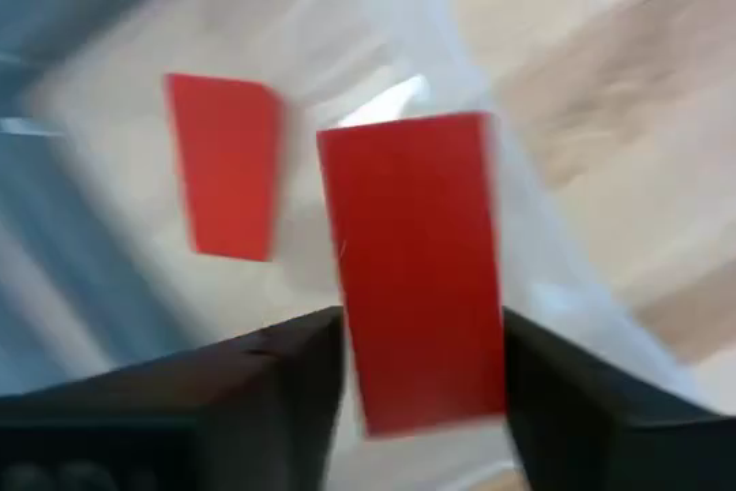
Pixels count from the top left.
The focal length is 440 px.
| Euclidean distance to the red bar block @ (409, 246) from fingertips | 3.2 cm |
